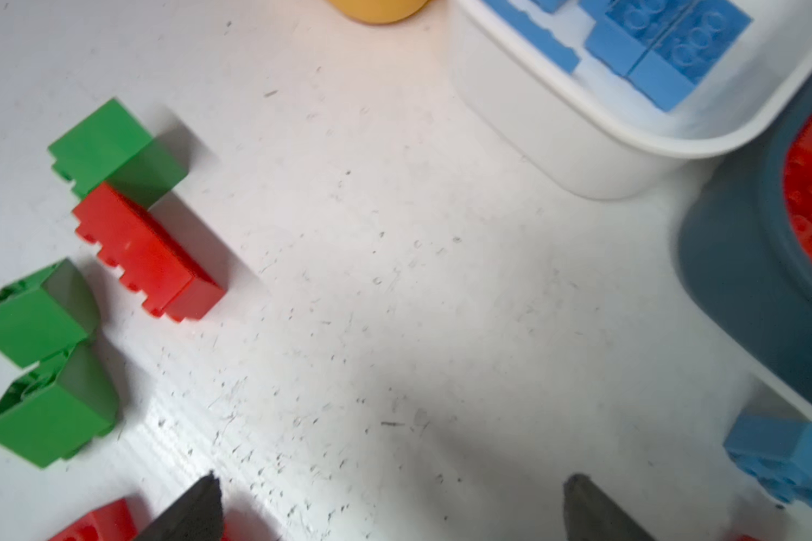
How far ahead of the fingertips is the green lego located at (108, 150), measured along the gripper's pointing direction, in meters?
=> About 0.119m, forward only.
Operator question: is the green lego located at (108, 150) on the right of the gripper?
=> no
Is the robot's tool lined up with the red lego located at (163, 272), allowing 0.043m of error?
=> no
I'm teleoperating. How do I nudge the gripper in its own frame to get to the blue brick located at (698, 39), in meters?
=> Move 0.178m right, 0.111m up and 0.183m forward.
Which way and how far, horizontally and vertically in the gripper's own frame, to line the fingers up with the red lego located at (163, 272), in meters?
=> Move the gripper 0.098m left and 0.020m up.
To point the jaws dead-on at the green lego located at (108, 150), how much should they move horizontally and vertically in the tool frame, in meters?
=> Shift 0.132m left and 0.063m up.
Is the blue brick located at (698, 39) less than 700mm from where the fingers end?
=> yes
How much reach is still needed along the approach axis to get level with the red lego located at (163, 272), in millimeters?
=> Around 83mm forward.
